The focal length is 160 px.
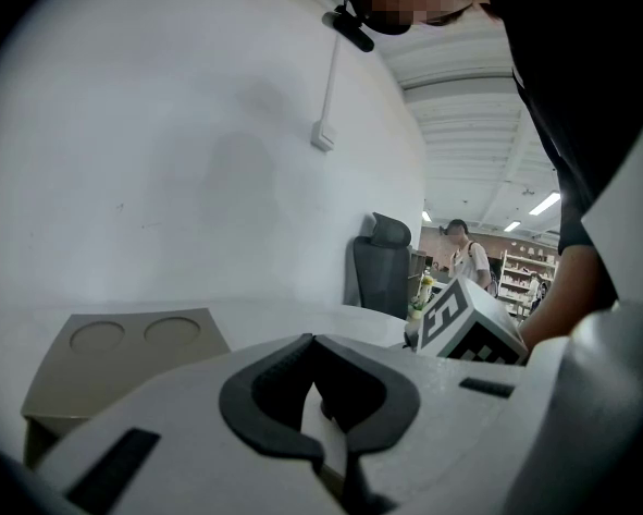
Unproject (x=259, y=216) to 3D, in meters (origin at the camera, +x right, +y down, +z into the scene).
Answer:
(-0.179, -0.120, 0.447)

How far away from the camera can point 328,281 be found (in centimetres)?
74.4

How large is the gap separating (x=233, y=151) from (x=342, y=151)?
18.97 inches

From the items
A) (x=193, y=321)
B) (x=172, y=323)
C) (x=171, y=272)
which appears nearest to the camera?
(x=172, y=323)

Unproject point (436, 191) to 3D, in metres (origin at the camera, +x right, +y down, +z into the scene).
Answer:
(3.119, -1.772, 3.744)

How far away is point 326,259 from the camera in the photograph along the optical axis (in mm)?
707

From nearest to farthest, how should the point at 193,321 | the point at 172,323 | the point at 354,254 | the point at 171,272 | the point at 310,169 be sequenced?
the point at 172,323, the point at 193,321, the point at 171,272, the point at 310,169, the point at 354,254

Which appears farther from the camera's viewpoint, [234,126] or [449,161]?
[449,161]

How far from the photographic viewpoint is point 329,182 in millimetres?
628

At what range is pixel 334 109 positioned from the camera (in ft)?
1.860

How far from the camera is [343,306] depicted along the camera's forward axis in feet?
1.785

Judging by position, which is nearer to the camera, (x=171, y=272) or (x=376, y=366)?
(x=376, y=366)

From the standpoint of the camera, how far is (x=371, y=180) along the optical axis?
0.877 meters

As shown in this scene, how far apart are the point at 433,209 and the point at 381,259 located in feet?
19.194

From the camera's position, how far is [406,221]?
151.1 centimetres

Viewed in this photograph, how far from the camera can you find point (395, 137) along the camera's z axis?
108.1cm

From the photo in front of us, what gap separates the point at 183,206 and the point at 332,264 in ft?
1.951

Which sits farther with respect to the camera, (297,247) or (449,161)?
(449,161)

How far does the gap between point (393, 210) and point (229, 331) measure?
1.286 meters

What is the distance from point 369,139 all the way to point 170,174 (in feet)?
3.116

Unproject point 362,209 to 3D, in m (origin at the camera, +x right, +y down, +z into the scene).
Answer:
(0.224, -0.258, 0.852)

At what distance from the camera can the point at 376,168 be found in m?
0.905

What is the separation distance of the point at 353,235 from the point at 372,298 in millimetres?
347
